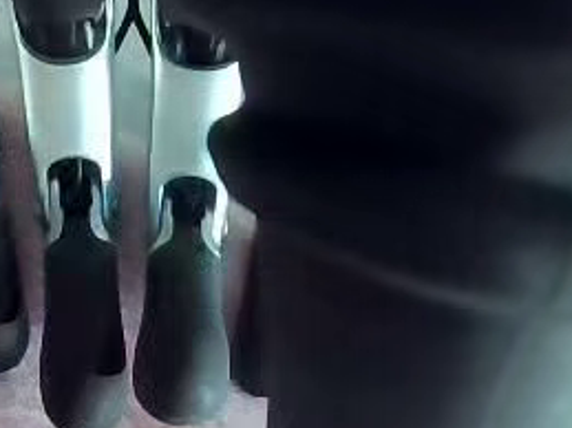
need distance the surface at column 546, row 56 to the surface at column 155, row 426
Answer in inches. Around 4.2 inches
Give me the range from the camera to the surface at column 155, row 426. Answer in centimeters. Around 13.1 centimeters
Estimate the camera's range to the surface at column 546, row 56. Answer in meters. Around 0.051 meters
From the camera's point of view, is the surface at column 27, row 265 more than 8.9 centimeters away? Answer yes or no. Yes
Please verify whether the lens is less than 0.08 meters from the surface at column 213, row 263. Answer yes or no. No
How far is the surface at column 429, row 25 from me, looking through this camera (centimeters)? Around 5.1 centimeters
